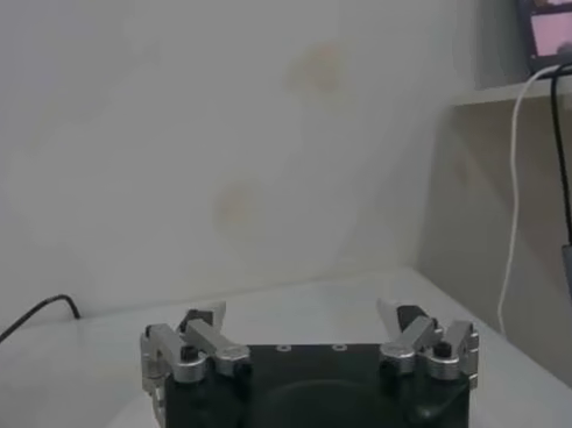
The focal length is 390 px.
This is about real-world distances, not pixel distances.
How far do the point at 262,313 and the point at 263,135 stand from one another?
258 mm

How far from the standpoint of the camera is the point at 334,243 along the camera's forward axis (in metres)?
0.621

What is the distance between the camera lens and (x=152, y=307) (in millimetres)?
580

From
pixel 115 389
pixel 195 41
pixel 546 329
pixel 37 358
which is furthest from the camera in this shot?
pixel 546 329

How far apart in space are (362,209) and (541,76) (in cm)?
29.0

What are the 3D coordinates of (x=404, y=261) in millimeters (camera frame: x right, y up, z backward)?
(201, -80, -648)

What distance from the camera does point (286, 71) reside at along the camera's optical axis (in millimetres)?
562

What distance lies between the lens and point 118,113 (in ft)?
1.755

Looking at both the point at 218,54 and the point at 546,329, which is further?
the point at 546,329

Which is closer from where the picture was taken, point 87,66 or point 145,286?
point 87,66

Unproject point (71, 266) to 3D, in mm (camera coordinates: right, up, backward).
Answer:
(-317, -78, -561)

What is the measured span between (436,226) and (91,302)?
0.565 m

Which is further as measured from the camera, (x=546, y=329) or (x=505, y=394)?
(x=546, y=329)

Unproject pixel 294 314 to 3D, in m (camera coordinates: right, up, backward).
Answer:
(0.011, -0.136, -0.516)

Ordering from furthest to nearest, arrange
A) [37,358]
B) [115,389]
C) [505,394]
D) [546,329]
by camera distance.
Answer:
[546,329]
[37,358]
[115,389]
[505,394]

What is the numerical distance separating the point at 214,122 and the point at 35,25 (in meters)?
0.259

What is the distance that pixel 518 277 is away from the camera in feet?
2.269

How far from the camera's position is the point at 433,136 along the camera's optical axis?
0.619 meters

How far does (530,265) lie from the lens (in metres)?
0.688

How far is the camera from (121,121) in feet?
1.763

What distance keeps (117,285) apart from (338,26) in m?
0.507

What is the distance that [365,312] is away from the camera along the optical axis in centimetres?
49.8

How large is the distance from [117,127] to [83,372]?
322mm
